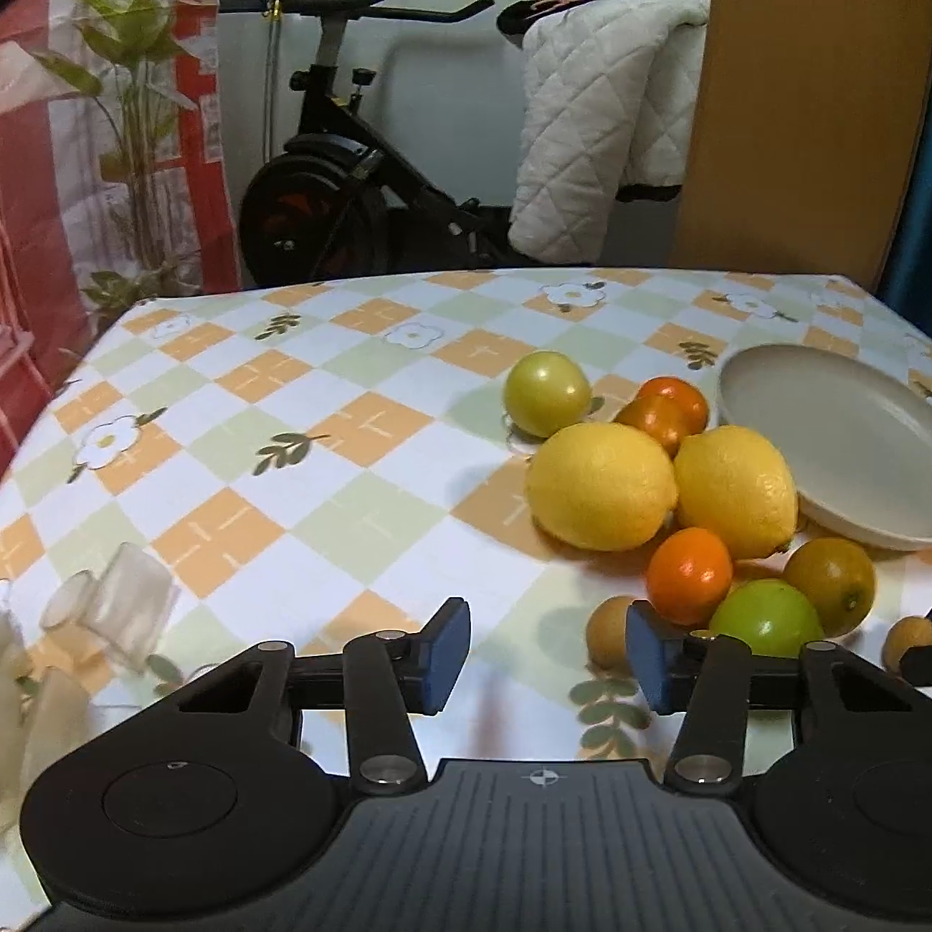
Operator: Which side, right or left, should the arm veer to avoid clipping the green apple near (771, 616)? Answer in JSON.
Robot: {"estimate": "left"}
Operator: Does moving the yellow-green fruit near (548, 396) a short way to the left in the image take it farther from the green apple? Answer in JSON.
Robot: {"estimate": "yes"}
